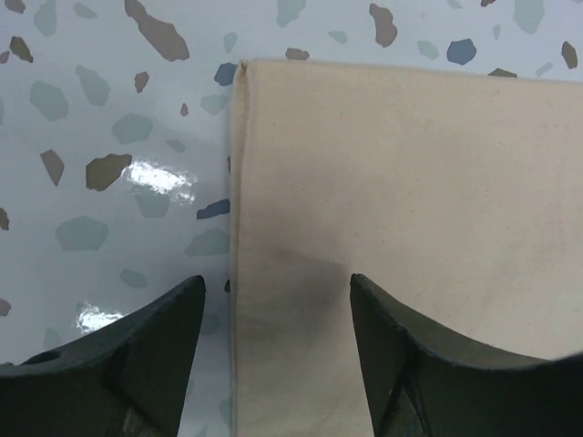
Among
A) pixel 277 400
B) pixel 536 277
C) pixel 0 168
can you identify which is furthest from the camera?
pixel 536 277

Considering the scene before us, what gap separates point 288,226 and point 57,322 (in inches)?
4.00

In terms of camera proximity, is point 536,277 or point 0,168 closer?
point 0,168

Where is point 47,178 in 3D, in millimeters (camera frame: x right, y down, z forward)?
(-98, -17, 138)

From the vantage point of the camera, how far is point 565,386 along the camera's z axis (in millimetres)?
39

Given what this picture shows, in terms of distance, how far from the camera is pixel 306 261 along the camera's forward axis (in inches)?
6.20

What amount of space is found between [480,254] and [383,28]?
11.6cm

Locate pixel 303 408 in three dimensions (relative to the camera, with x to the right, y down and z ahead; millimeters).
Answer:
(3, 85, 161)

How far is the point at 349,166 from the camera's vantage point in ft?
0.522

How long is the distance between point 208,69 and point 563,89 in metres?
0.174

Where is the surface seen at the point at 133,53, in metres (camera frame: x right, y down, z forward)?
(-0.066, -0.067, 0.141)

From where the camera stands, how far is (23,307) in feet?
0.457

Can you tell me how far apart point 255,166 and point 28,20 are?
0.101 m

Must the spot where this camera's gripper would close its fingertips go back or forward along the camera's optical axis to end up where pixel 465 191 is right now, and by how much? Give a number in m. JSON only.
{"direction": "forward", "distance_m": 0.022}

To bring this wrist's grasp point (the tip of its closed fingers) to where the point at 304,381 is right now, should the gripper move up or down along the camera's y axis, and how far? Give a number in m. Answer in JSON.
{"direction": "down", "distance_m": 0.048}

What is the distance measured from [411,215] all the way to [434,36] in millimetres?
84

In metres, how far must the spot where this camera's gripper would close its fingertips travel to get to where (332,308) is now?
0.031

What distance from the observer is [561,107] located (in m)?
0.178

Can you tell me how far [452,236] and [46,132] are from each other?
18.0 centimetres

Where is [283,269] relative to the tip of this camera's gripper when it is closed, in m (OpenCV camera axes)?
(0.002, -0.003, 0.008)

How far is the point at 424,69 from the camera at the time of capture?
0.536ft

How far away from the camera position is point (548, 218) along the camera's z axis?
18.0 cm

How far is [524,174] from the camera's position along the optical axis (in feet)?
0.578

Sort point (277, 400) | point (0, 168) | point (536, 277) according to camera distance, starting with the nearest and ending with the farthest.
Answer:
point (0, 168) < point (277, 400) < point (536, 277)

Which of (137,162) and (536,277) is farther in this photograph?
(536,277)

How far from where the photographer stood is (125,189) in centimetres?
14.3

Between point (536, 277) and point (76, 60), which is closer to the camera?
point (76, 60)
